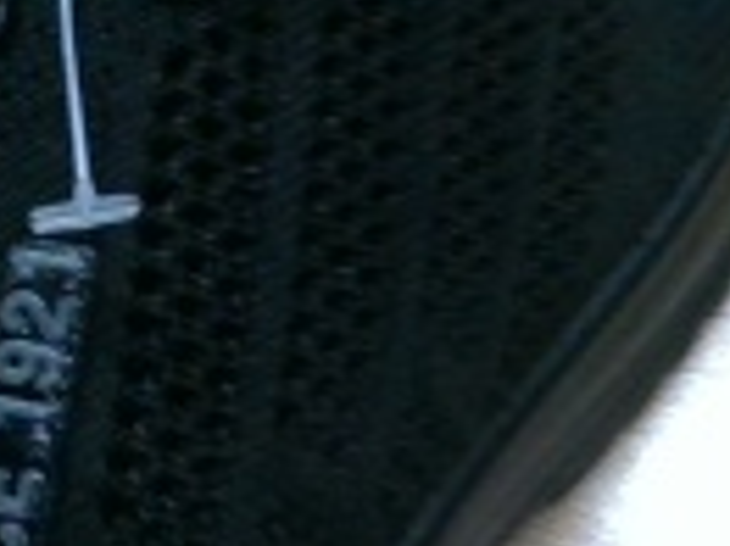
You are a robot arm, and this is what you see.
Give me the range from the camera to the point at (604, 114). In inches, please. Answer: About 5.4 inches
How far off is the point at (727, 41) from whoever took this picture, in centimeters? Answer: About 14.5 centimeters
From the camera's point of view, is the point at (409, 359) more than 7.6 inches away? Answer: Nope
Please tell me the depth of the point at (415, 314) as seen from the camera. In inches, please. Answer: About 5.1 inches
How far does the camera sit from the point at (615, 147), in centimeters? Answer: About 13.8 centimeters
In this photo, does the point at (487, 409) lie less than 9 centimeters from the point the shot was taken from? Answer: Nope
